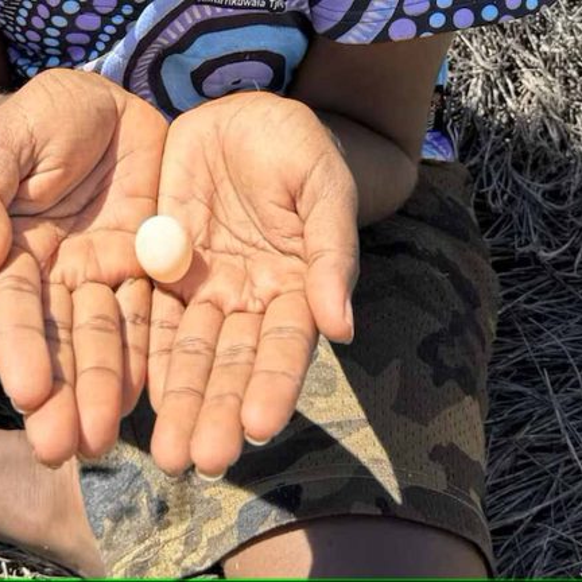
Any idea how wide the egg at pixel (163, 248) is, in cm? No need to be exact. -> 2 cm
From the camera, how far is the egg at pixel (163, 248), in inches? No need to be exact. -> 26 in
